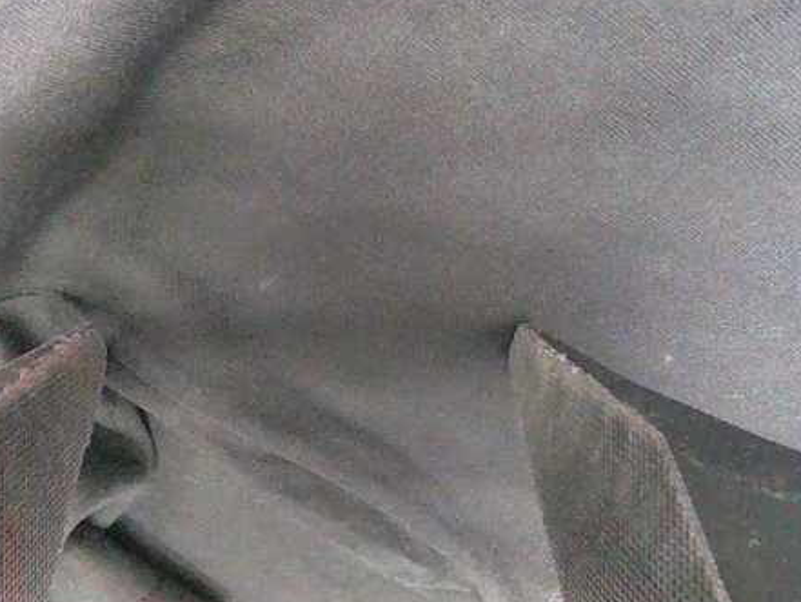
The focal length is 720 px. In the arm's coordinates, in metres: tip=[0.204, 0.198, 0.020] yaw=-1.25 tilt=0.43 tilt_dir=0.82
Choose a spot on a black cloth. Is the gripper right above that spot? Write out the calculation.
Black cloth: at (369, 88)
Where the gripper would land: (313, 320)
Error right in the picture ≈ 0.011 m
Error up in the picture ≈ 0.053 m
Picture right, in the arm's axes = (cos(yaw), sin(yaw)) = (cos(-1.25), sin(-1.25)) = (0.315, -0.949)
Picture up, in the arm's axes = (-sin(yaw), cos(yaw)) = (0.949, 0.315)
Move = error right × picture right + error up × picture up = 0.011 × (0.315, -0.949) + 0.053 × (0.949, 0.315) = (0.054, 0.006) m
Target = tip + move = (0.204, 0.198) + (0.054, 0.006) = (0.258, 0.204) m
Length of the move = √(0.054² + 0.006²) = 0.054 m
Lined up (within 0.02 m)? 0.054 ≥ 0.02, so no
